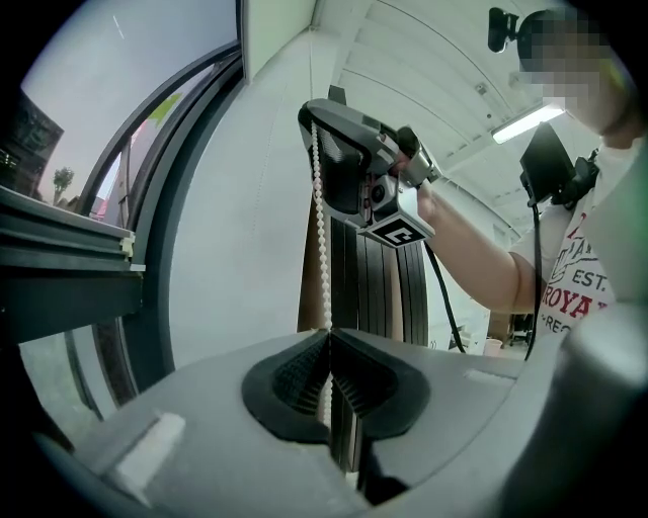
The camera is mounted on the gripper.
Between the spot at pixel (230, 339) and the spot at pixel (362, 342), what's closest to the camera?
spot at pixel (362, 342)
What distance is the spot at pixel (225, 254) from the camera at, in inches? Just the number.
9.3
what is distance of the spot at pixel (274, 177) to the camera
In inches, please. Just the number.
10.5
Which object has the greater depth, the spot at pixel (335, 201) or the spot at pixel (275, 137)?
spot at pixel (275, 137)
